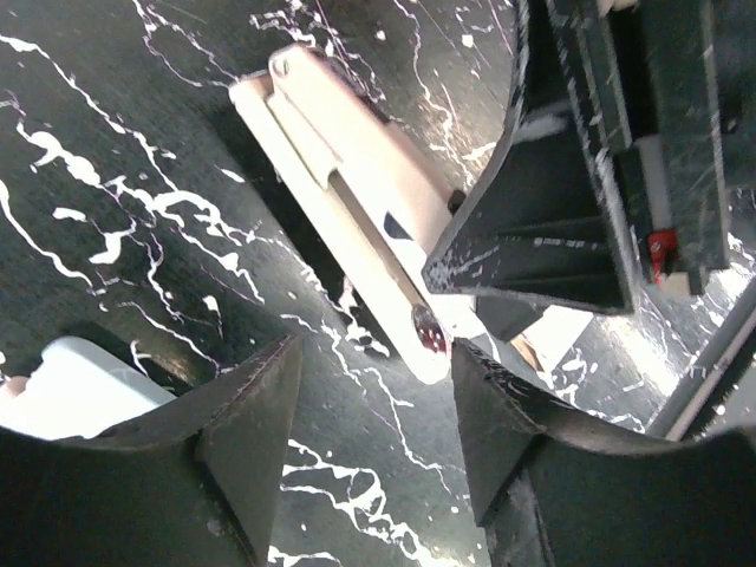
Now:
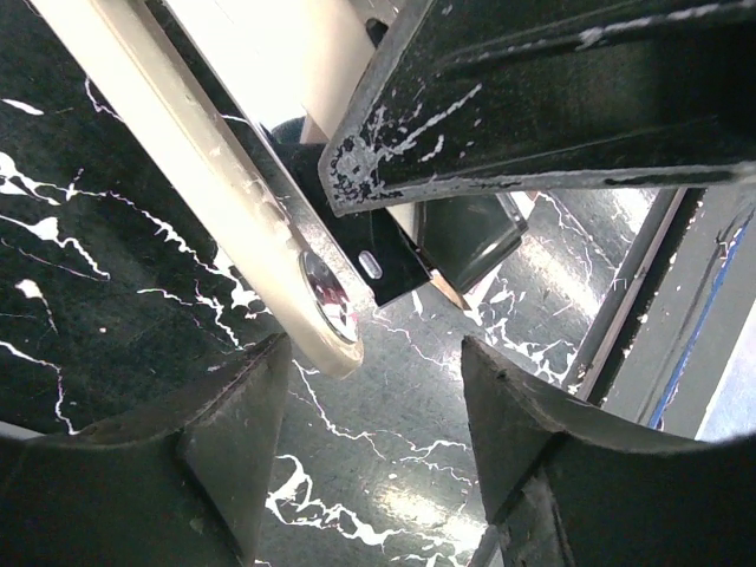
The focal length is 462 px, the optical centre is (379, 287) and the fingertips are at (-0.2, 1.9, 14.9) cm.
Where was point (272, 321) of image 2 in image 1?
[375, 355]
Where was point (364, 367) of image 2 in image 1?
[443, 406]
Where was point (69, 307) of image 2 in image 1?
[233, 320]
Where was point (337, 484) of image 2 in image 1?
[406, 506]
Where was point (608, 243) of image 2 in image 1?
[687, 331]
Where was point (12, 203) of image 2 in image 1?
[213, 241]
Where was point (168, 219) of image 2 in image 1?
[311, 264]
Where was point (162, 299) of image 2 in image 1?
[297, 324]
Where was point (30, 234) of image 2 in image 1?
[219, 264]
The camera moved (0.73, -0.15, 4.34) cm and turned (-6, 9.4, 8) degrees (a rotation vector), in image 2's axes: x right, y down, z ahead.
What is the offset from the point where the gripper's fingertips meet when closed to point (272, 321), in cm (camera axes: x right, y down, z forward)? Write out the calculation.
Match in image 1: (375, 355)
Lens distortion: small
Without the rotation = (375, 355) rotated by (6, -9.4, -8) degrees = (305, 312)
Disparity in x = 305 − 272 = 33 px
Pixels from centre = 305 − 379 = -74 px
Depth = (focal length × move right − pixels from centre × move ahead) / disparity = (462 × 0.73 − (-74) × 4.34) / 33 = (337.26 − (-321.16)) / 33 = 658.42 / 33 = 20.0 cm
Right of the camera = (x − centre x) × depth / focal length = (272 − 379) × 20.0 / 462 = -4.6 cm
Down from the camera = (y − centre y) × depth / focal length = (321 − 287) × 20.0 / 462 = 1.5 cm
From the fingertips = (right, down, depth) − fingertips = (-4.6, 1.5, 20.0) − (-0.2, 1.9, 14.9) = (-4.4, -0.4, 5.1) cm
Between the fingers? no
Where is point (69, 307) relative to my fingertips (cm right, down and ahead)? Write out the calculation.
Match in image 1: (233, 320)
Lens distortion: small
Without the rotation = (233, 320) rotated by (6, -9.4, -8) degrees = (148, 299)
Disparity in x = 148 − 69 = 79 px
Pixels from centre = 148 − 379 = -231 px
Depth = (focal length × move right − pixels from centre × move ahead) / disparity = (462 × 0.73 − (-231) × 4.34) / 79 = (337.26 − (-1002.54)) / 79 = 1339.8 / 79 = 17.0 cm
Right of the camera ≈ -11.6 cm
Down from the camera ≈ 0.7 cm
From the fingertips = (right, down, depth) − fingertips = (-11.6, 0.7, 17.0) − (-0.2, 1.9, 14.9) = (-11.4, -1.2, 2.1) cm
Between the fingers? no
